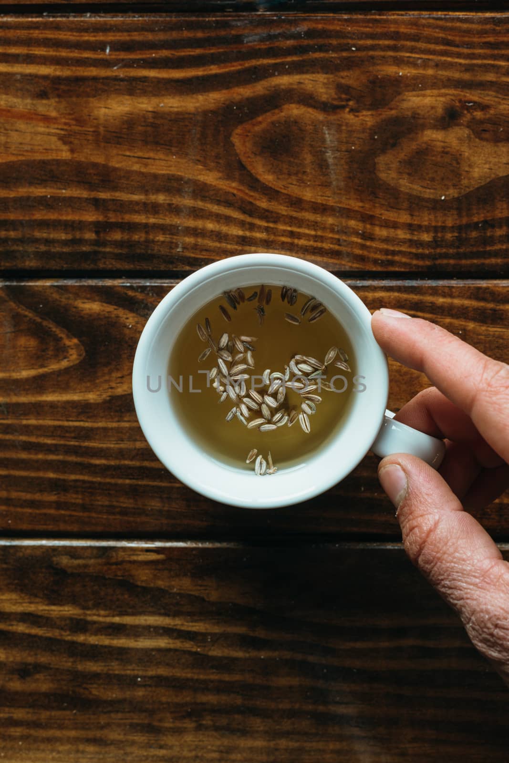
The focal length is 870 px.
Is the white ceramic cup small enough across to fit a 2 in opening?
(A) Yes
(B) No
(B) No
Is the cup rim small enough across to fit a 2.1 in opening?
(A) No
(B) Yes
(A) No
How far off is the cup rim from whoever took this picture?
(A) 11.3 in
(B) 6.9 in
(A) 11.3 in
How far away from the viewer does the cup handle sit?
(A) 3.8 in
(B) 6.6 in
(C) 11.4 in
(C) 11.4 in
